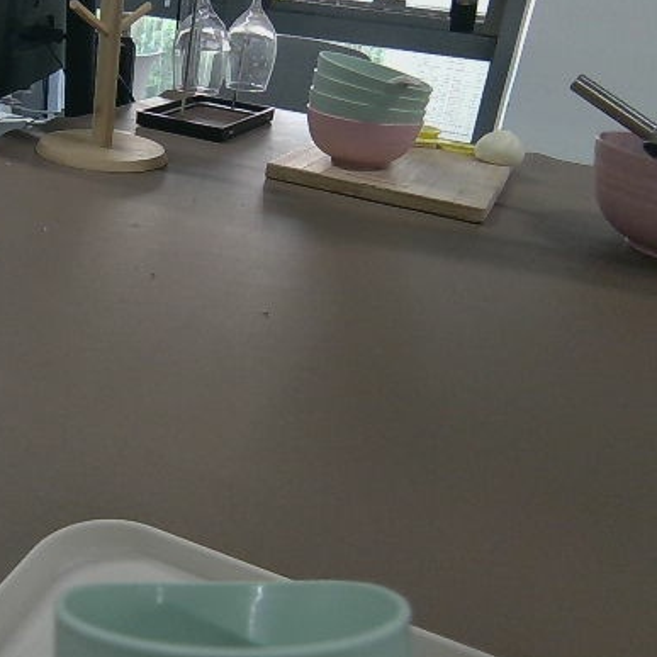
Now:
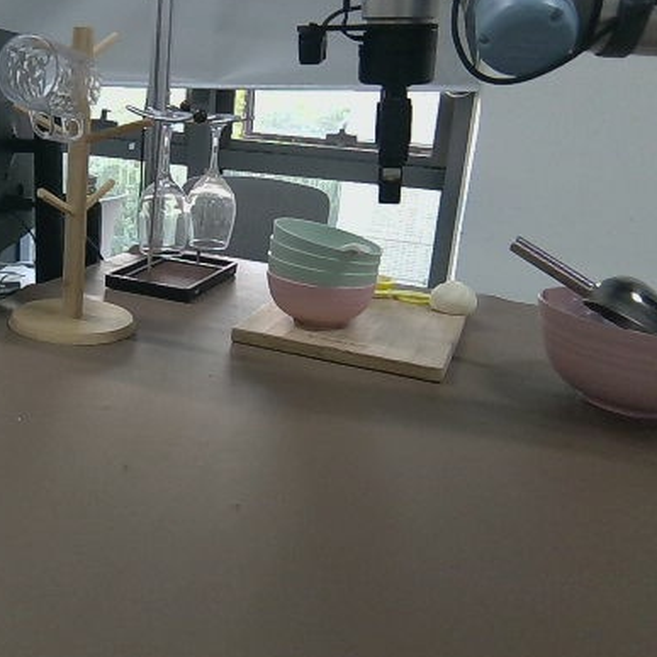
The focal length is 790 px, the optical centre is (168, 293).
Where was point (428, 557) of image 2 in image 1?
[461, 368]
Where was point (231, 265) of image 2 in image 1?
[267, 111]
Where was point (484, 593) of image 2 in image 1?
[518, 401]
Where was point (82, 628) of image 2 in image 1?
[105, 404]
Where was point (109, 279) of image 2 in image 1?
[140, 116]
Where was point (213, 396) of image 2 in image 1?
[244, 222]
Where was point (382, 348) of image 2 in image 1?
[423, 188]
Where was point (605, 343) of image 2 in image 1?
out of view
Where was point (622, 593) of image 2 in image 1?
out of view
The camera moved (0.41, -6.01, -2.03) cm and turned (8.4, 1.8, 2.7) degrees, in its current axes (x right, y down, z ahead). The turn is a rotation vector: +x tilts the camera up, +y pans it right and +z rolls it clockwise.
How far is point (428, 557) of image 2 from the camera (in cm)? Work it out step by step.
Match in image 1: (461, 368)
Lens distortion: small
Without the rotation = (461, 368) rotated by (-8.4, -1.8, -2.7) degrees = (446, 472)
Shift in y = 472 - 557 = -85 px
Pixels from centre = 472 - 293 = 179 px
Depth = (focal length * move down - pixels from centre * move ahead) / shift = (790 * (-6.01) - 179 * (-2.03)) / (-85) = (-4747.9 - (-363.37)) / (-85) = -4384.53 / (-85) = 51.6 cm
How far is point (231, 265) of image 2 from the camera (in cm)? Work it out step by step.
Match in image 1: (267, 111)
Lens distortion: small
Without the rotation = (267, 111) rotated by (-8.4, -1.8, -2.7) degrees = (234, 226)
Shift in y = 226 - 265 = -39 px
Pixels from centre = 226 - 293 = -67 px
Depth = (focal length * move down - pixels from centre * move ahead) / shift = (790 * (-6.01) - (-67) * (-2.03)) / (-39) = (-4747.9 - 136.01) / (-39) = -4883.91 / (-39) = 125.2 cm
